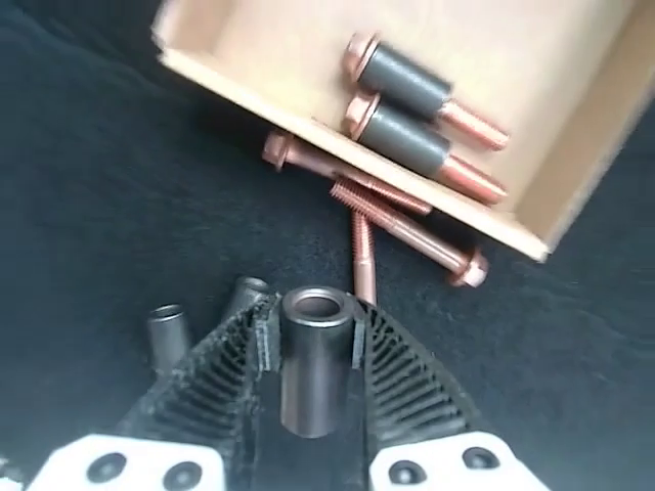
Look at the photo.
(1) How wide does the sleeve measure in cm? Return JSON.
Solution: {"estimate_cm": 1.9}
(2) Report the longest visible dimension of the sleeve. (in cm) Return JSON.
Solution: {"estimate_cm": 4.2}
(3) Say which is more distant from the camera: the sleeve or the cardboard box. Return JSON.
Solution: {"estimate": "cardboard box"}
